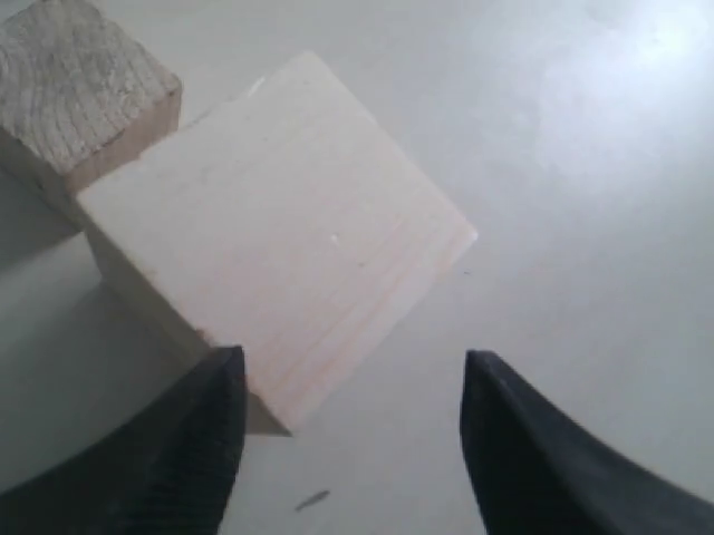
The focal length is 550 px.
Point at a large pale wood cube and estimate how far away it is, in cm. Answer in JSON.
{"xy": [279, 231], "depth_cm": 14.3}
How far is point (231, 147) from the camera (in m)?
0.146
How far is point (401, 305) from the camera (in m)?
0.148
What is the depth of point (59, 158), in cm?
15.6
